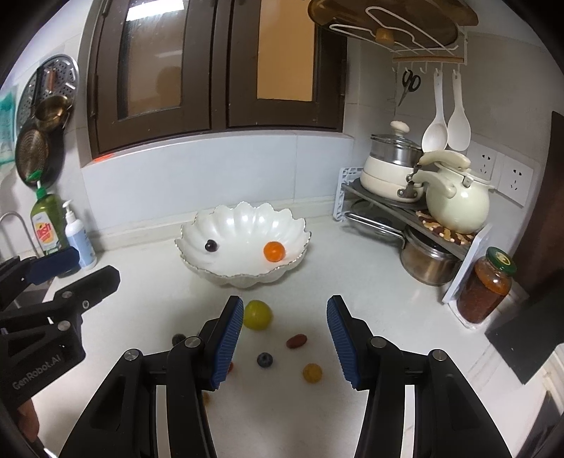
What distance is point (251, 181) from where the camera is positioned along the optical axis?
556mm

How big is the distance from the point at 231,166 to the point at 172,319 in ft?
1.253

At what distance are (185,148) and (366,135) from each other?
52.0cm

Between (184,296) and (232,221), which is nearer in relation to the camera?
(184,296)

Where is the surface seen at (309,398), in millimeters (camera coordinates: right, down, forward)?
(32, 207, 234)

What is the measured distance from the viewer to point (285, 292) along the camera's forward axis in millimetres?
402

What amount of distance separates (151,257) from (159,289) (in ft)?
0.407

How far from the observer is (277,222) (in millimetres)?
542

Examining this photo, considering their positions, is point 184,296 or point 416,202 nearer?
point 184,296

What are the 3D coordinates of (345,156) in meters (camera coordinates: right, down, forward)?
(0.182, -0.258, 0.605)

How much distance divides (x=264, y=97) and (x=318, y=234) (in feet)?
1.370

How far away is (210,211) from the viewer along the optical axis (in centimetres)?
56.0

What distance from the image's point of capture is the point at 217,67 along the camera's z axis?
16.05 inches

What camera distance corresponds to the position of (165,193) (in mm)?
489

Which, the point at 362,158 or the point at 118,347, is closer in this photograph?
the point at 118,347

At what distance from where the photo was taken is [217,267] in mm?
443

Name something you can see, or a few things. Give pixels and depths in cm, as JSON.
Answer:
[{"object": "dark grape", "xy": [210, 245], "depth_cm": 47.5}, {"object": "blueberry", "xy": [264, 359], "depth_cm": 27.2}, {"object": "scalloped white bowl", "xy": [247, 218], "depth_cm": 55.8}, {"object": "green plum", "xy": [258, 314], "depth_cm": 30.9}, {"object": "yellow berry", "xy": [312, 372], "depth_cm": 25.0}, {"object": "white desk", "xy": [353, 282], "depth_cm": 42.9}]

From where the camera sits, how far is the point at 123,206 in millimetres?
456
